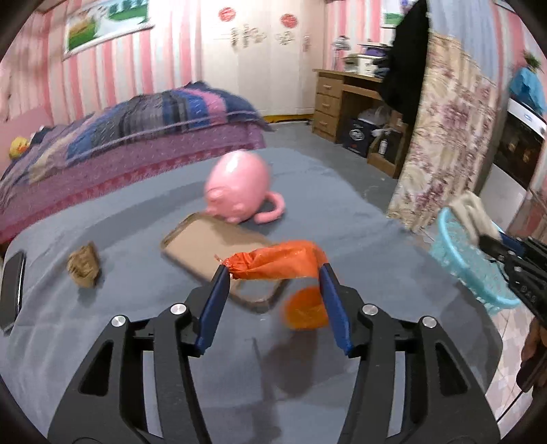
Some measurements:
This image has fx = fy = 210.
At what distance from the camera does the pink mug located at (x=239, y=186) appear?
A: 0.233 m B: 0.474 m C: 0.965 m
A
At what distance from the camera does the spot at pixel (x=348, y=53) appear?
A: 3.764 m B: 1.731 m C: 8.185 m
B
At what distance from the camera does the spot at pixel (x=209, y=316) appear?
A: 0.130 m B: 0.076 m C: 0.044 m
B
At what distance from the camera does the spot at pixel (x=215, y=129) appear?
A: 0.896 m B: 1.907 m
A
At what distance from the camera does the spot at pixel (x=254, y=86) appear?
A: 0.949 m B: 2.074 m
B
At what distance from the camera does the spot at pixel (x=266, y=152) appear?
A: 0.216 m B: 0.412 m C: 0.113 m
B
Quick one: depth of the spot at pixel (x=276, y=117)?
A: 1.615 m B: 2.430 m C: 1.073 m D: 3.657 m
B
